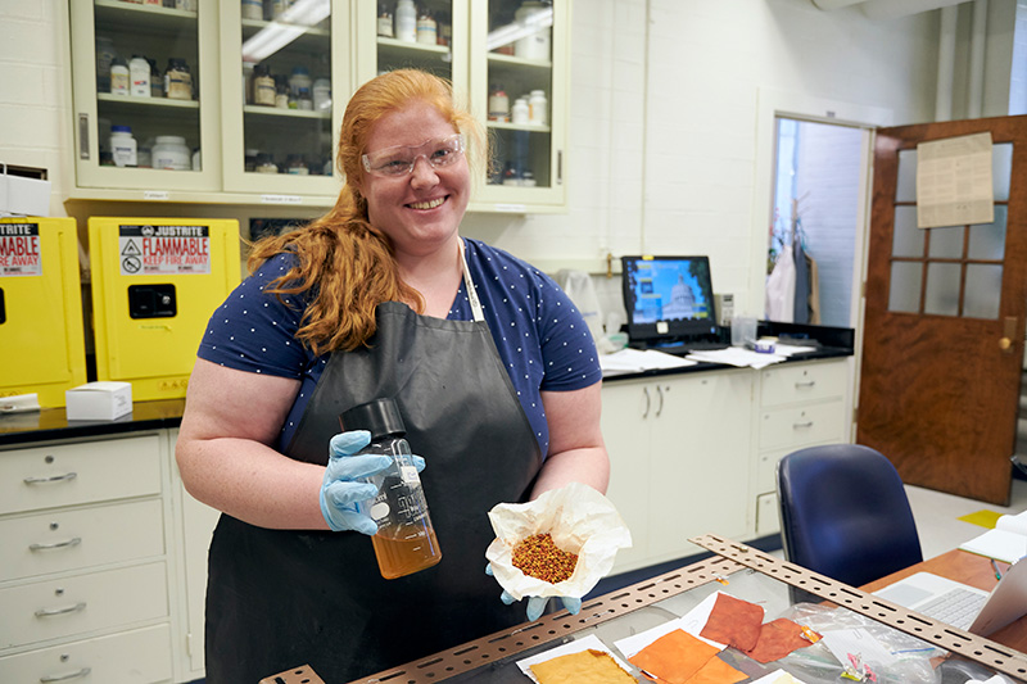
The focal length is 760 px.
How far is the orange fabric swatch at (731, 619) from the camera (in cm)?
108.7
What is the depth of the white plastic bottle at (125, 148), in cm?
238.3
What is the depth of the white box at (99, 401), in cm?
212.9
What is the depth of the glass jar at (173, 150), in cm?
245.3
